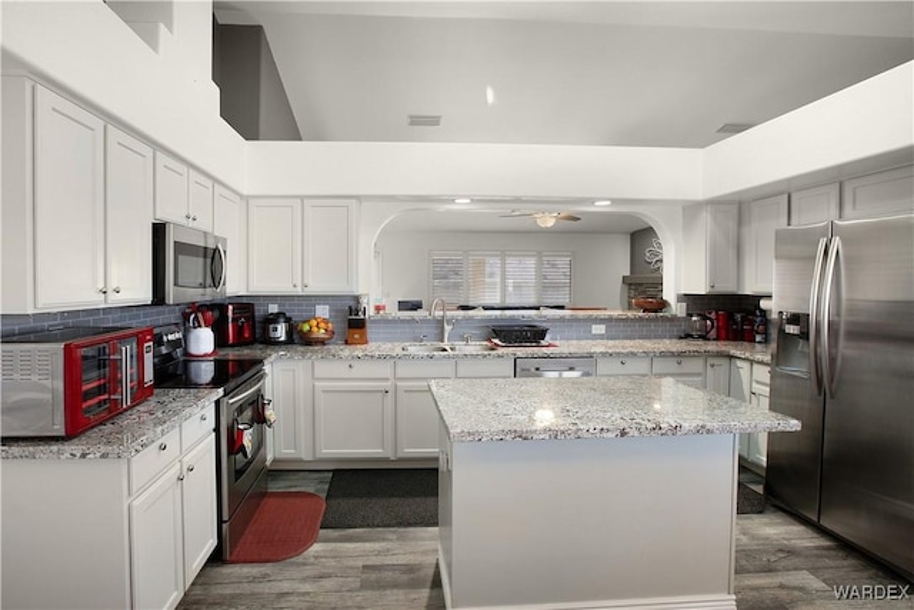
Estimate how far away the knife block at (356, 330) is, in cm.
395.7
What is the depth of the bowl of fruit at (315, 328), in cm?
384.8
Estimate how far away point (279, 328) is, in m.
3.822
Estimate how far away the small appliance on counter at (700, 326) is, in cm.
423.8
